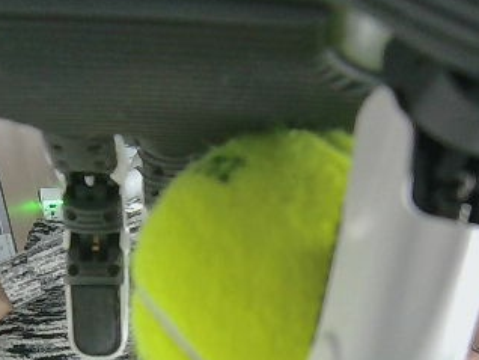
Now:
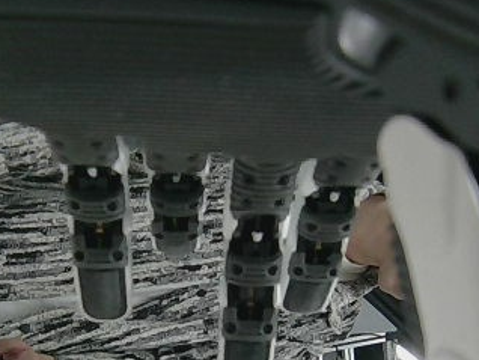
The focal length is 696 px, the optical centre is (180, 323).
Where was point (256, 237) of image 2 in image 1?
moved
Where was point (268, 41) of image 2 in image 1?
on the gripper
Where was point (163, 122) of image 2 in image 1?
on the gripper
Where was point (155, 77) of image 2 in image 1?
on the gripper
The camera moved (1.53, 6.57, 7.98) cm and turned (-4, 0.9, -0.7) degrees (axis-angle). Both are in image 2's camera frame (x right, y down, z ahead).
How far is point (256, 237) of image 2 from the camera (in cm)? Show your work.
Same point in image 1: it moved, so can't triangulate
Depth by eye ≈ 18.8 cm
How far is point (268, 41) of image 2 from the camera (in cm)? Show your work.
Same point in image 1: it moves with the camera, so can't triangulate
Depth by eye ≈ 7.6 cm
